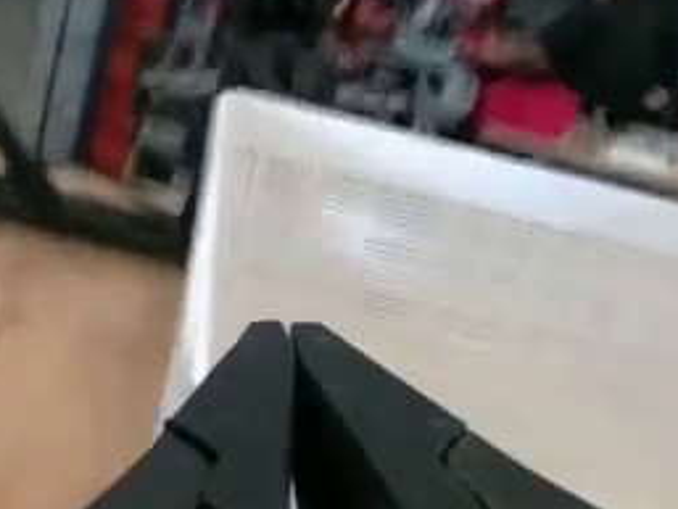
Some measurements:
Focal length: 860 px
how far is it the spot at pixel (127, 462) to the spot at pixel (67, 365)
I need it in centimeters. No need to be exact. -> About 9 centimeters
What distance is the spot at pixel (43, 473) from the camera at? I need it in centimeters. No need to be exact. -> About 42 centimeters
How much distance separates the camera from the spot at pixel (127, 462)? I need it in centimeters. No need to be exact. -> About 45 centimeters
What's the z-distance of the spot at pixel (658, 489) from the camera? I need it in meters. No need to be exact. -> About 0.48 meters
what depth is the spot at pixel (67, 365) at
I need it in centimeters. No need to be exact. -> About 52 centimeters
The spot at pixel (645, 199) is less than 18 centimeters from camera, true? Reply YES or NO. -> NO
